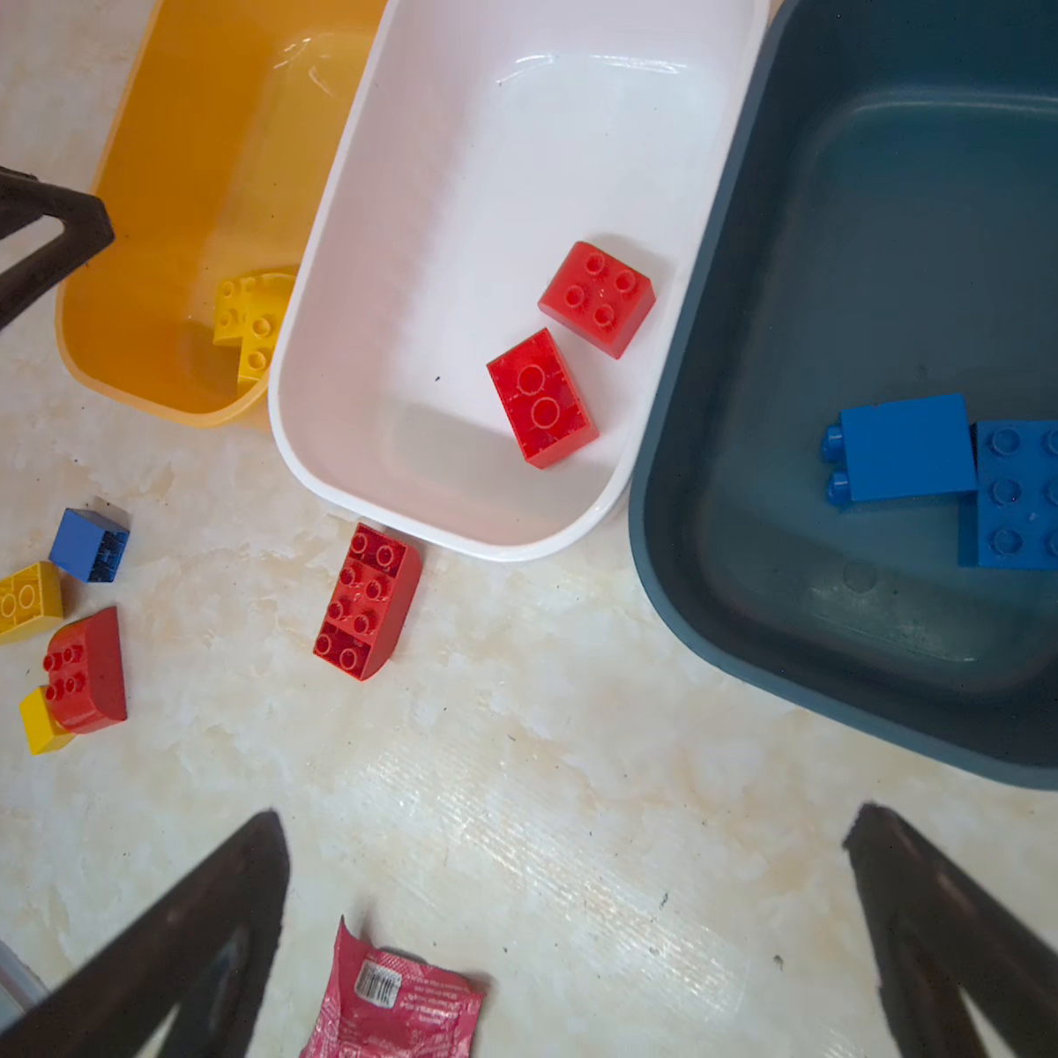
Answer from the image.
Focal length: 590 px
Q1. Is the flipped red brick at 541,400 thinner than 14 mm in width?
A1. no

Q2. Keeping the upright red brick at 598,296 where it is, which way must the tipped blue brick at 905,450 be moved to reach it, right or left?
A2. left

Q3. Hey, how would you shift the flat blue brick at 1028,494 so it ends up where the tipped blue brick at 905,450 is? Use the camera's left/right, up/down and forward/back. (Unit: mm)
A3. 40 mm to the left / 14 mm up / 2 mm forward

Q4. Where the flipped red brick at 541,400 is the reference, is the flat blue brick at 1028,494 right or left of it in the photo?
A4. right

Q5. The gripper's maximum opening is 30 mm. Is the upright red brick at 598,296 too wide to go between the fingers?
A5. yes

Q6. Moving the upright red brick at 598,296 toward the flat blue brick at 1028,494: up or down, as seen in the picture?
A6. down

